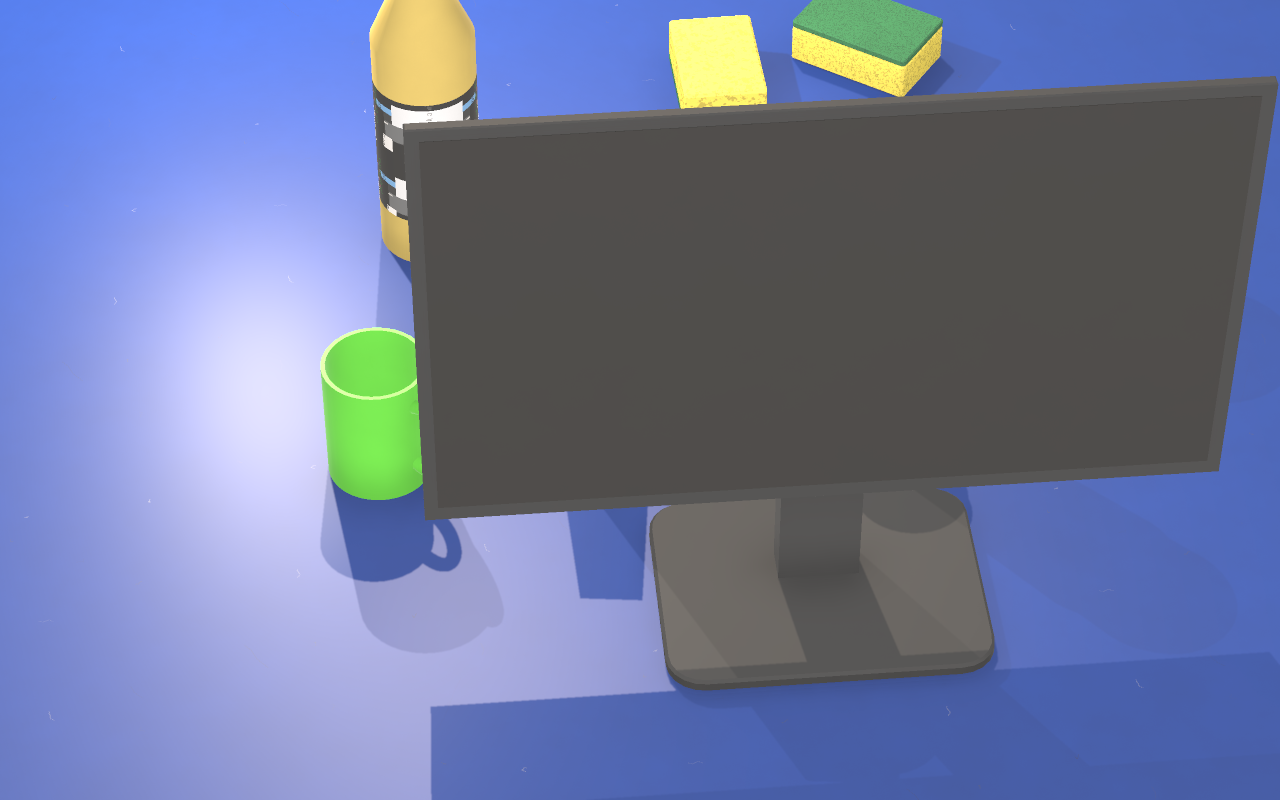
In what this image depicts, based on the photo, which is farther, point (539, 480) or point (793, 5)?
point (793, 5)

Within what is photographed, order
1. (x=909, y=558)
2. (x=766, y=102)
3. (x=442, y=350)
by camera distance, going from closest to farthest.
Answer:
(x=442, y=350) < (x=909, y=558) < (x=766, y=102)

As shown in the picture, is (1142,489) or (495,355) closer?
(495,355)

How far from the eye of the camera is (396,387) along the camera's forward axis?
251.3 cm

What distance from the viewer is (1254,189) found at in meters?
2.212

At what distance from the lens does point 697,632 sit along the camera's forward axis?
7.831 feet

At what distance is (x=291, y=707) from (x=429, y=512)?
0.158 metres

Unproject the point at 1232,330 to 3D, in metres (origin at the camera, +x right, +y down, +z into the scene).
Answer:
(0.379, -0.044, 2.291)

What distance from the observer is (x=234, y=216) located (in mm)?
2716

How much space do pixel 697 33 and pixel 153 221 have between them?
0.455 metres

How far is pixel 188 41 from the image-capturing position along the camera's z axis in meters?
2.875

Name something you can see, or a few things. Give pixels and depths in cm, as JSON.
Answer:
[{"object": "sponge", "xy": [716, 62], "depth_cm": 279.7}]

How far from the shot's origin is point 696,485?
92.24 inches

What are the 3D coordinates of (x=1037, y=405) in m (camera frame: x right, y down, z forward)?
(0.257, 0.004, 2.321)

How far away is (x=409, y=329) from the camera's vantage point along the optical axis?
2.622 metres

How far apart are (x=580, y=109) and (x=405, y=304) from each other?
0.263 meters

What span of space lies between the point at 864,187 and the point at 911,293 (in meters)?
0.095

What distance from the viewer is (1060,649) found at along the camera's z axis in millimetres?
2390
